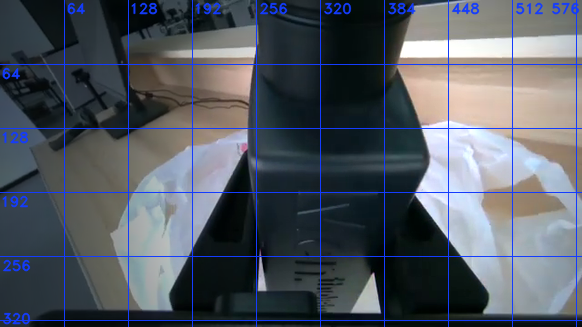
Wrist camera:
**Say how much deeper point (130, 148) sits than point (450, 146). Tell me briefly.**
0.45 meters.

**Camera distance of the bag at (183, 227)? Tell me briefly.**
Roughly 0.23 meters.

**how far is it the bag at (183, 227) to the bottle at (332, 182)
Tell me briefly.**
Somewhere around 0.20 meters.

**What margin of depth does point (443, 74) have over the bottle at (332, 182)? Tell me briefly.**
Approximately 0.38 meters.

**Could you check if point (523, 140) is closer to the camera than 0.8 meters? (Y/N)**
Y.

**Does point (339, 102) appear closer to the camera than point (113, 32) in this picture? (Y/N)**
Y.

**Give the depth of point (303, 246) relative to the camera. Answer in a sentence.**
I'd estimate 0.08 meters.

